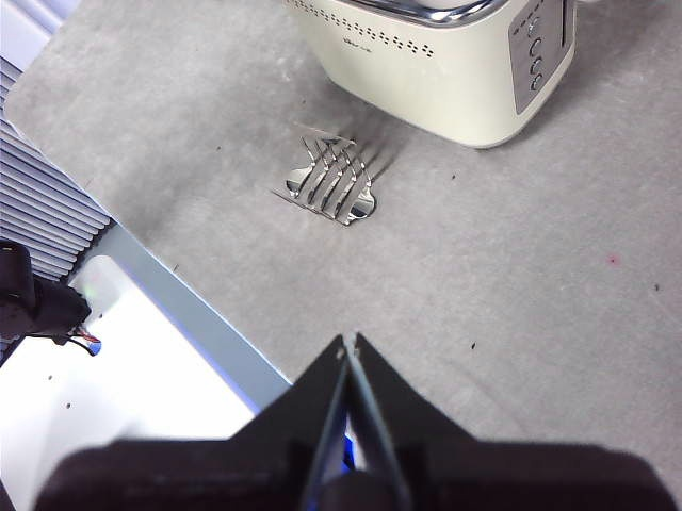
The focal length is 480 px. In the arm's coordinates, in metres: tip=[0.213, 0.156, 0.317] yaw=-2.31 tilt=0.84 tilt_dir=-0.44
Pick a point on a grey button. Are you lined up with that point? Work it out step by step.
Grey button: pixel (536, 45)
Going straight down, the gripper lands at: (465, 440)
Error right in the image ≈ 0.086 m
Error up in the image ≈ 0.269 m
Image right, in the arm's axes = (cos(yaw), sin(yaw)) = (cos(-2.31), sin(-2.31)) = (-0.674, -0.739)
Image up, in the arm's axes = (-sin(yaw), cos(yaw)) = (0.739, -0.674)
Move = error right × image right + error up × image up = 0.086 × (-0.674, -0.739) + 0.269 × (0.739, -0.674) = (0.141, -0.245) m
Goal = tip + move = (0.213, 0.156) + (0.141, -0.245) = (0.354, -0.089) m
Distance to move = √(0.141² + (-0.245)²) = 0.283 m
Lined up (within 0.02 m)? 0.283 ≥ 0.02, so no
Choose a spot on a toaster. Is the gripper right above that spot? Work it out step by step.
Toaster: pixel (465, 69)
Going straight down, the gripper lands at: (465, 440)
Error right in the image ≈ 0.033 m
Error up in the image ≈ 0.244 m
Image right, in the arm's axes = (cos(yaw), sin(yaw)) = (cos(-2.31), sin(-2.31)) = (-0.674, -0.739)
Image up, in the arm's axes = (-sin(yaw), cos(yaw)) = (0.739, -0.674)
Move = error right × image right + error up × image up = 0.033 × (-0.674, -0.739) + 0.244 × (0.739, -0.674) = (0.158, -0.189) m
Goal = tip + move = (0.213, 0.156) + (0.158, -0.189) = (0.371, -0.033) m
Distance to move = √(0.158² + (-0.189)²) = 0.246 m
Lined up (within 0.02 m)? 0.246 ≥ 0.02, so no
